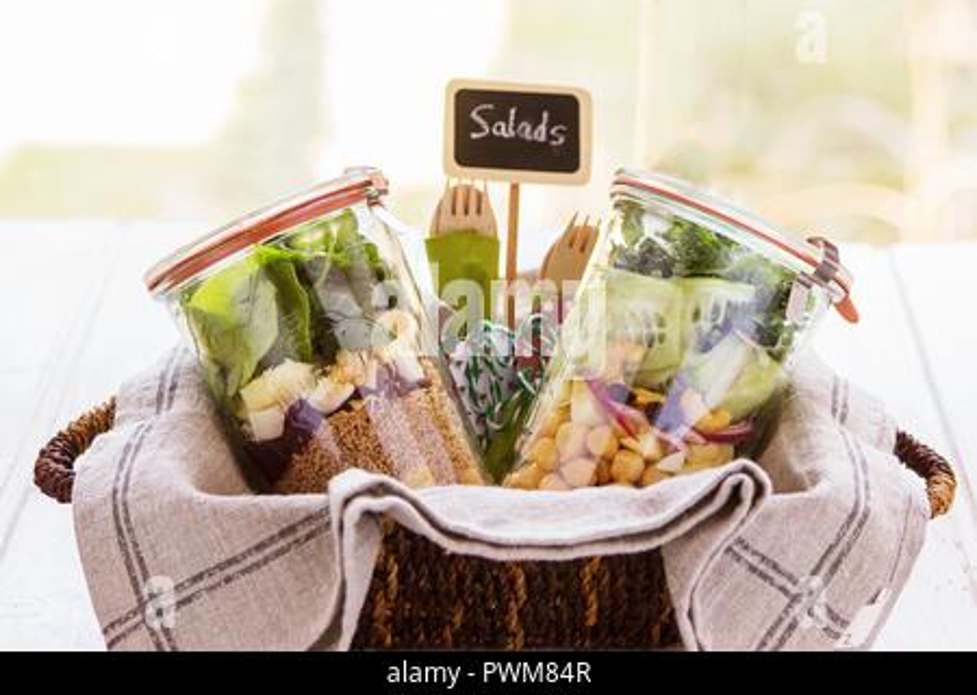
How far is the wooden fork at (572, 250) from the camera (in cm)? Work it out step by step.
Endpoints: (586, 216), (557, 285)
Real size ≈ 3.5 cm
Size in the image = √((586 - 557)² + (285 - 216)²) = 75 px
Focal length ≈ 2390 px
Depth = focal length · real size / size in the image = 2390 · 3.5 / 75 = 111.5 cm
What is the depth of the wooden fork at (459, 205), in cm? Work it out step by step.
Endpoints: (429, 227), (498, 227)
Real size ≈ 3.1 cm
Size in the image = 498 - 429 = 69 px
Depth = focal length · real size / size in the image = 2390 · 3.1 / 69 = 107.4 cm
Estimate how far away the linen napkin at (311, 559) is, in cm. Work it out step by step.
Endpoints: (74, 500), (927, 500)
Real size ≈ 32.6 cm
Size in the image = 927 - 74 = 853 px
Depth = focal length · real size / size in the image = 2390 · 32.6 / 853 = 91.3 cm
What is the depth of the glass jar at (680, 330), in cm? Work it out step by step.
Endpoints: (663, 175), (550, 489)
Real size ≈ 13.6 cm
Size in the image = √((663 - 550)² + (489 - 175)²) = 334 px
Depth = focal length · real size / size in the image = 2390 · 13.6 / 334 = 97.3 cm
